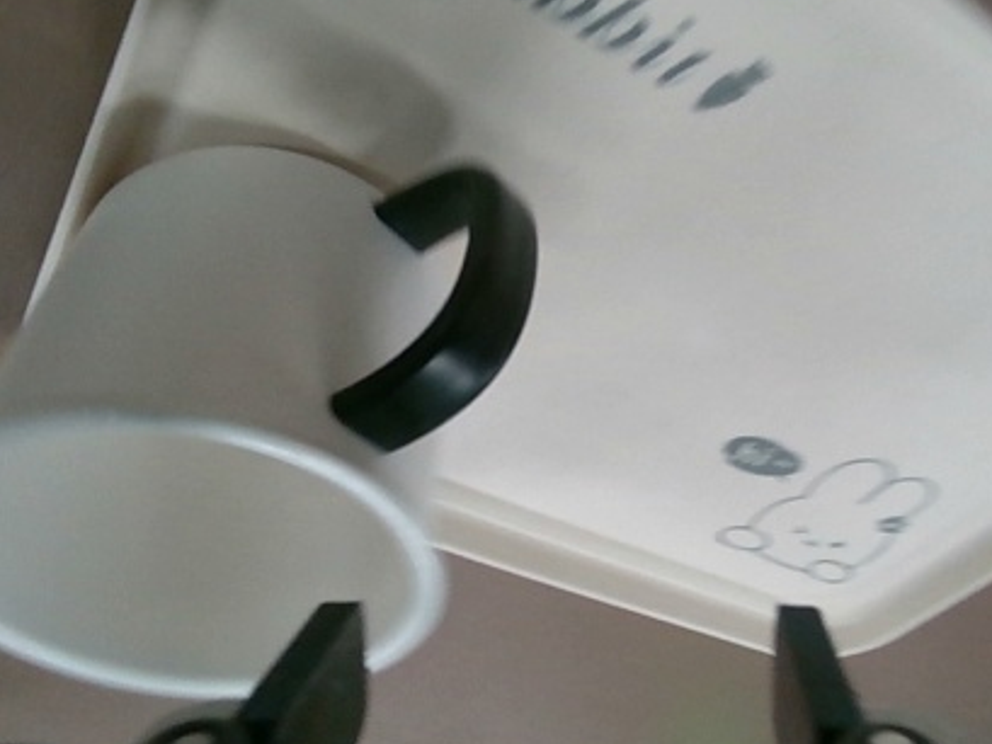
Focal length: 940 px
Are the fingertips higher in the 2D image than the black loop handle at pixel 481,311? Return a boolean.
false

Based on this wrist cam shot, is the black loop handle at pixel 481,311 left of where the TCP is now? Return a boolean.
true

